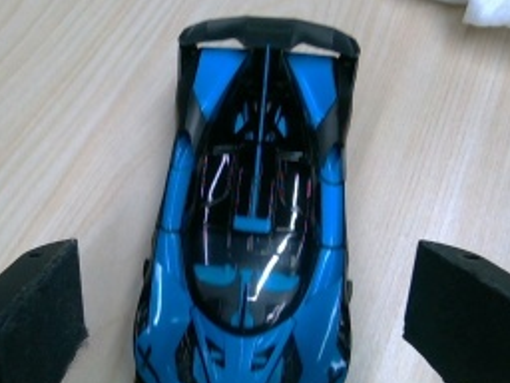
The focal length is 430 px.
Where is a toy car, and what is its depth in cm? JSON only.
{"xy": [244, 322], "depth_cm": 13.3}
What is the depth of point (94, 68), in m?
0.204
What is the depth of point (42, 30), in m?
0.214
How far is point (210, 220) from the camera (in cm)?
14.3
